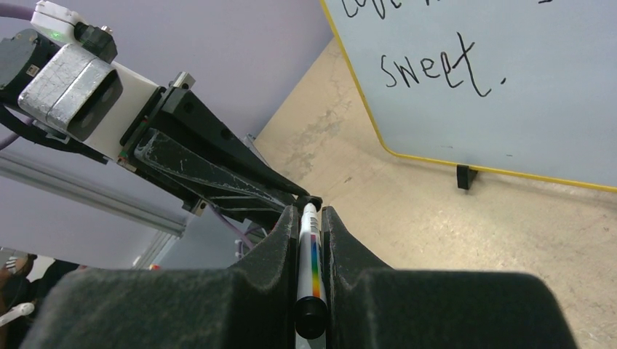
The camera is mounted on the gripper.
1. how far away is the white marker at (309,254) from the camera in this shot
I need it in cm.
About 11.2 centimetres from the camera.
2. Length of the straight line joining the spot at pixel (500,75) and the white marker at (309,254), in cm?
That's roughly 25.6 centimetres.
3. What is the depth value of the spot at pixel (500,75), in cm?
Maybe 27.2 centimetres.
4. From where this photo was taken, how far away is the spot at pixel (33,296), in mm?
Depth: 1512 millimetres.
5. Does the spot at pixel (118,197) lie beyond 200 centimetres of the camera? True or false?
false
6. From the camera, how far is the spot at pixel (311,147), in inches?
Close to 24.6 inches.
